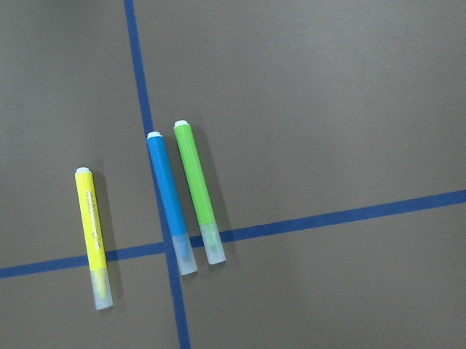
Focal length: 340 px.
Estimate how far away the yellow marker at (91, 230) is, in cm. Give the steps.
Actual size ≈ 13.3 cm
Opposite edges: (82, 167), (104, 308)
Size in pixels = √((104 - 82)² + (308 - 167)²) = 143 px
Distance from the camera = focal length · actual size / size in pixels = 340 · 13.3 / 143 = 31.6 cm
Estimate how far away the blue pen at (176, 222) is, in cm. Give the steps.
Actual size ≈ 13.2 cm
Opposite edges: (153, 131), (189, 272)
Size in pixels = √((189 - 153)² + (272 - 131)²) = 146 px
Distance from the camera = focal length · actual size / size in pixels = 340 · 13.2 / 146 = 30.7 cm
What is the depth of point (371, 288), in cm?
27.4
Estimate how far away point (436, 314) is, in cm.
26.3
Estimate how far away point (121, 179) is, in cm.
32.7
